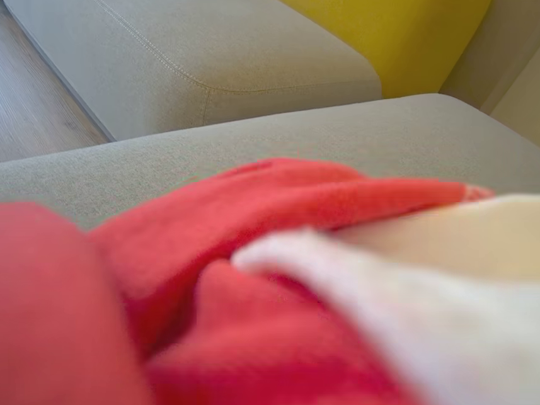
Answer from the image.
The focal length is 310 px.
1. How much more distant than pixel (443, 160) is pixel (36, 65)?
Around 660 millimeters.
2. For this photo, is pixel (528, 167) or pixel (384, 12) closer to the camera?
Pixel (528, 167).
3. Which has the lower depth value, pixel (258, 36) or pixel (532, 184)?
Pixel (532, 184).
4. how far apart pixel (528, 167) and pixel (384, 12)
Around 469 millimeters.
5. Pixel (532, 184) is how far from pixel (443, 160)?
Around 169 millimeters.
